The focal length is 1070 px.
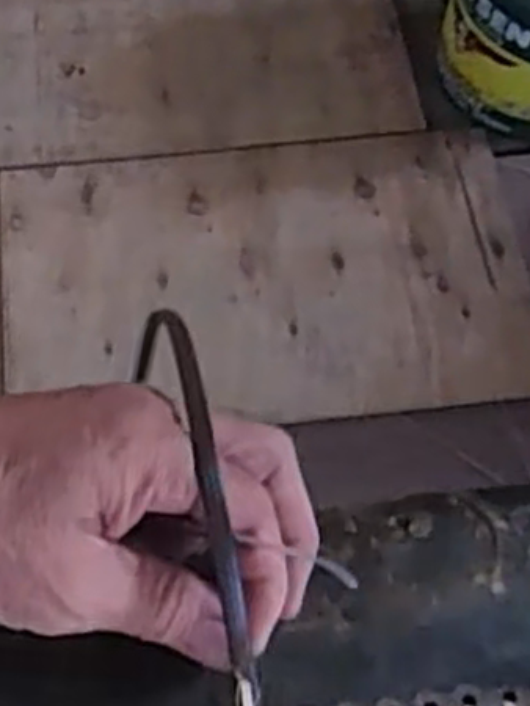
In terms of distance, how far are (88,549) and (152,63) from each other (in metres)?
1.241

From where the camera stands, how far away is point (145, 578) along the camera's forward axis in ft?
1.116

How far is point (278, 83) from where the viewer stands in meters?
1.471

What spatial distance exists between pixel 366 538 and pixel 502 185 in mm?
1123

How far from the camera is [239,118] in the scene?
4.872 feet

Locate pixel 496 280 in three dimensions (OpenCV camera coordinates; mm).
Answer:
(292, -94, 1375)

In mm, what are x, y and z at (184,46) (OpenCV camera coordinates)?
(-112, -428, 1461)

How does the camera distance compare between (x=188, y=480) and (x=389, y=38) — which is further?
(x=389, y=38)

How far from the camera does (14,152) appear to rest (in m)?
1.422

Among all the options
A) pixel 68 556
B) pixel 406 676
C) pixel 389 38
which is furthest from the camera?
pixel 389 38

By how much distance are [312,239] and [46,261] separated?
1.133 ft

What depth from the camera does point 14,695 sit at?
1.170 ft

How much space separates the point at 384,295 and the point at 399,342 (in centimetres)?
6.4

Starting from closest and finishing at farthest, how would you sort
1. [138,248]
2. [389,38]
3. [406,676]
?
[406,676] < [138,248] < [389,38]

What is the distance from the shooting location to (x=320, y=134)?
4.856 feet

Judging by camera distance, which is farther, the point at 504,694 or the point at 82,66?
the point at 82,66

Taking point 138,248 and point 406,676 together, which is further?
point 138,248

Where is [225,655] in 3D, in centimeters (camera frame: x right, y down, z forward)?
(-1.3, 9.3, 35.1)

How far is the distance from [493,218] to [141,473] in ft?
3.918

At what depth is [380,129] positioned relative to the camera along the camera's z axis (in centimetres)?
146.2

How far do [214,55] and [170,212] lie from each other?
24.4 cm

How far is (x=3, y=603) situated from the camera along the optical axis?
318 millimetres

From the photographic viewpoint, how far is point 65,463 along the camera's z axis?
12.46 inches
